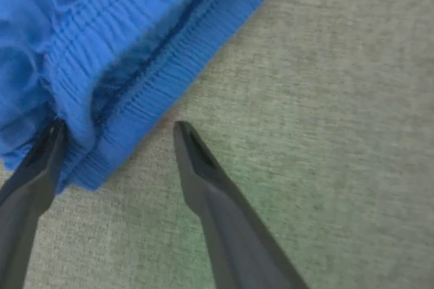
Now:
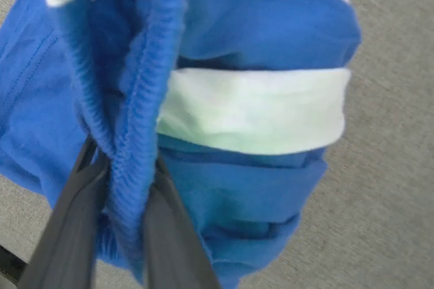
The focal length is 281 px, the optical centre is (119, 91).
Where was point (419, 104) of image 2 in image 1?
[373, 10]
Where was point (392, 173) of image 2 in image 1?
[381, 119]
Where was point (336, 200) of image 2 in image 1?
[318, 189]
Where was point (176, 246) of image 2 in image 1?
on the gripper
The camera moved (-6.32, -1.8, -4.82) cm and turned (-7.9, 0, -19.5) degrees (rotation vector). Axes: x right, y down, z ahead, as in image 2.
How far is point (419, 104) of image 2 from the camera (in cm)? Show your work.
Match in image 1: (373, 10)
Lens distortion: too large to triangulate
Depth ≈ 14.7 cm
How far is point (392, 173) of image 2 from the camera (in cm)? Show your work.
Match in image 1: (381, 119)
Lens distortion: too large to triangulate
Depth ≈ 14.8 cm
